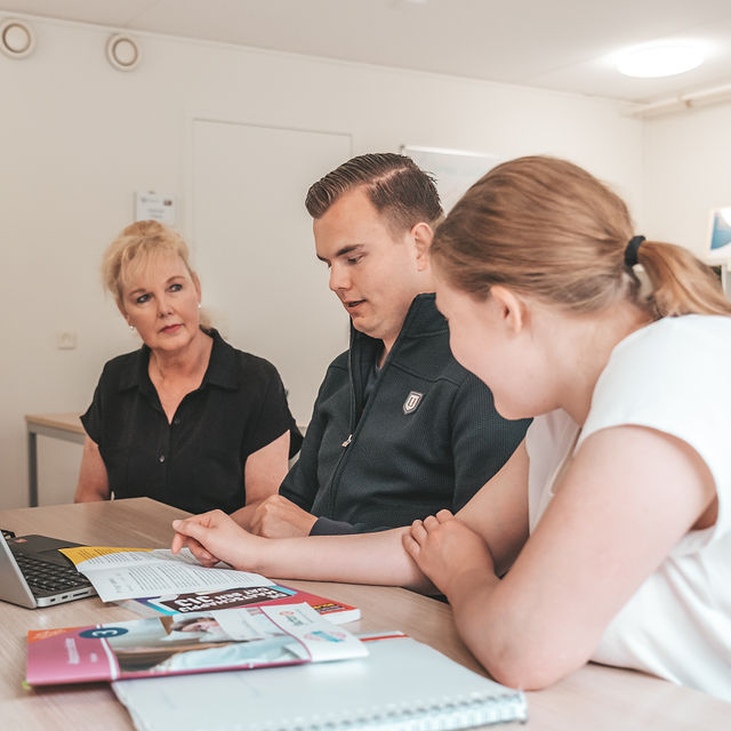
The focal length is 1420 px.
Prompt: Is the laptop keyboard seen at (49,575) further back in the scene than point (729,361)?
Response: Yes

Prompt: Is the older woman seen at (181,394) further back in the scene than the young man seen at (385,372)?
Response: Yes

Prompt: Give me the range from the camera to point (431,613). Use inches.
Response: 67.2 in

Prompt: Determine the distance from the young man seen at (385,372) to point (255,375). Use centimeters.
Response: 71.4 cm

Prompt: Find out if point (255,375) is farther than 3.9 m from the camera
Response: No

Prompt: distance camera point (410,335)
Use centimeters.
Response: 216.2 cm

